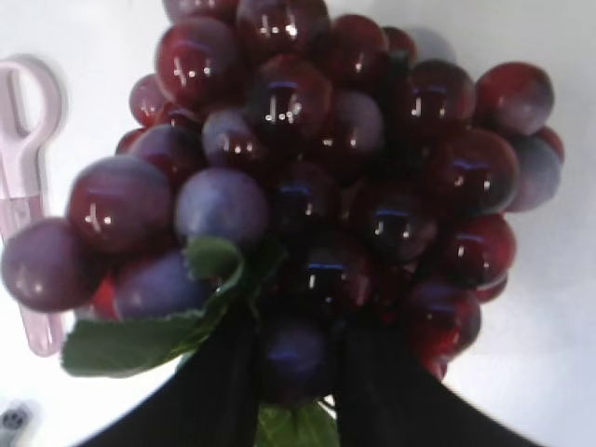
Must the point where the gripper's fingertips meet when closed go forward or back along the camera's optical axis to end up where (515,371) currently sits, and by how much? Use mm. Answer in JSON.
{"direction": "forward", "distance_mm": 28}

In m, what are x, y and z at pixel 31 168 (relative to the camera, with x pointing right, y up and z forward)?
(-0.106, 0.015, 0.182)

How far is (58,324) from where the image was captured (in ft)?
0.632

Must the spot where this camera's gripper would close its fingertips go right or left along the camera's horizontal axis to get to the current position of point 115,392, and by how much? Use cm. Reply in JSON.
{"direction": "left", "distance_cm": 7.5}

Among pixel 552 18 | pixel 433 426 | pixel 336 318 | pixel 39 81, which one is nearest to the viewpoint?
pixel 433 426

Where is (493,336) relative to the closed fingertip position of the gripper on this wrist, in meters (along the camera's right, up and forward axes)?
(0.064, -0.017, 0.028)

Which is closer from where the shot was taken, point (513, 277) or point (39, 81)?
point (513, 277)

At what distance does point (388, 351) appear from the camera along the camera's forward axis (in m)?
0.085

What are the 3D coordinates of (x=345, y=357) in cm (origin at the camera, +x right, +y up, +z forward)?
(0.9, -3.0, 9.1)

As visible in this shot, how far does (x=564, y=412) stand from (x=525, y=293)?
0.041m

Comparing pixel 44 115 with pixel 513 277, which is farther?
pixel 44 115

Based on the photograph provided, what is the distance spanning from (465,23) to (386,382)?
10.7 centimetres

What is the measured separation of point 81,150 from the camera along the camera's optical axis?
17.5 cm

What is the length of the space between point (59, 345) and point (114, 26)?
0.131 m

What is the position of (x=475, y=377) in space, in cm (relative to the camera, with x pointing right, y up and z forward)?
(5.8, -5.7, 15.2)

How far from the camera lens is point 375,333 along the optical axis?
0.297 ft

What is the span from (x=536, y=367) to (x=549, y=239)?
4.2 cm

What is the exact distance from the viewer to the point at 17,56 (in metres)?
0.174

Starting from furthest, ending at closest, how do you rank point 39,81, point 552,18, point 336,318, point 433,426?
1. point 39,81
2. point 552,18
3. point 336,318
4. point 433,426

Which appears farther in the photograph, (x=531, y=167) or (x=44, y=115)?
(x=44, y=115)

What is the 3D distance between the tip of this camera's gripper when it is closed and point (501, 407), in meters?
0.085

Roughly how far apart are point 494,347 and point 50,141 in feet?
0.579

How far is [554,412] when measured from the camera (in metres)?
0.148

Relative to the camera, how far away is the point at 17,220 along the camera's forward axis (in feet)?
0.609

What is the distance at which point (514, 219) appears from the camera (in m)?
0.141

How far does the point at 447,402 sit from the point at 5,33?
19.4cm

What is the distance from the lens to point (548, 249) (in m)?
0.140
